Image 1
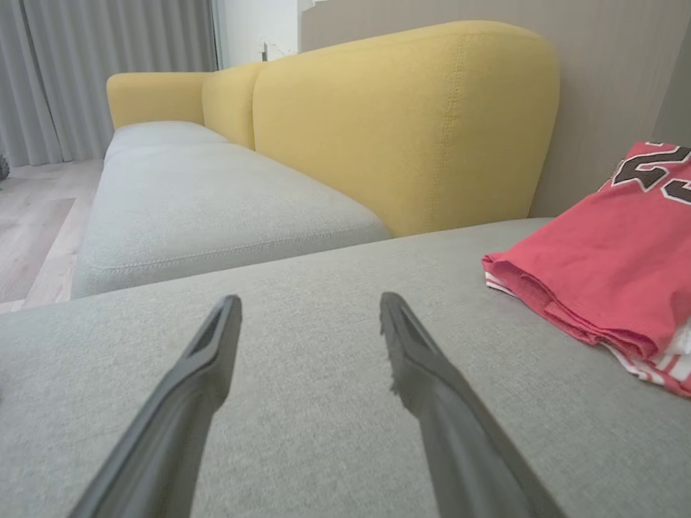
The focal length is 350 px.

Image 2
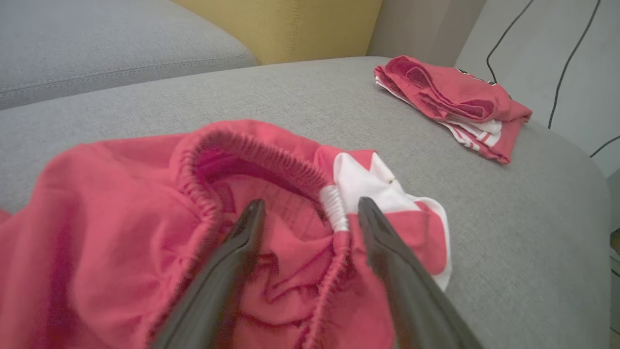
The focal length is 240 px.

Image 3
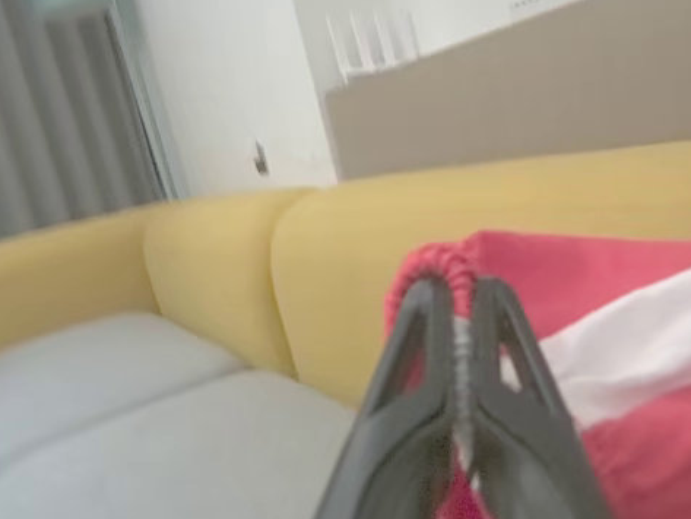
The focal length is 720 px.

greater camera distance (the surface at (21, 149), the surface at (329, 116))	surface at (21, 149)
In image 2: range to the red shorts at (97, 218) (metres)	0.08
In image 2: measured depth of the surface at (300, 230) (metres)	0.10
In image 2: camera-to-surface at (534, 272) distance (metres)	0.17
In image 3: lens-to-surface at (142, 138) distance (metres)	3.55
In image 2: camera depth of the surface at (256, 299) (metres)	0.09
